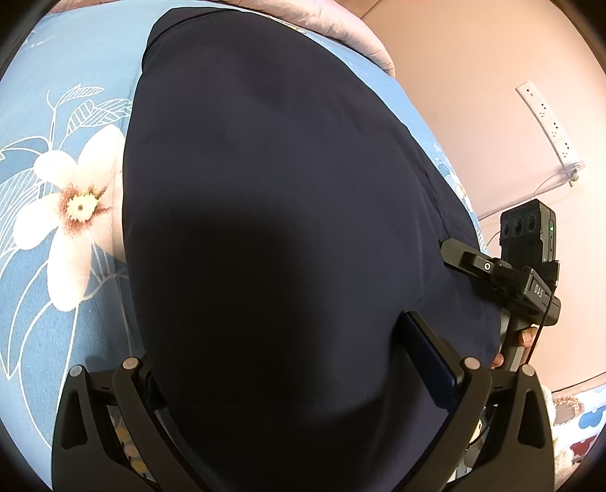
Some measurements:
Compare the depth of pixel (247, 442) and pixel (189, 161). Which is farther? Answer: pixel (189, 161)
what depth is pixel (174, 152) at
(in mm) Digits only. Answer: 89
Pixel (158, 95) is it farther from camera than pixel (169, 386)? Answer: Yes.
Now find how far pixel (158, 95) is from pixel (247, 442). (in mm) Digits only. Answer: 182
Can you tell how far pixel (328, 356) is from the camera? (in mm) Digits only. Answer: 93
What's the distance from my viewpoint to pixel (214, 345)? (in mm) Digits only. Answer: 77
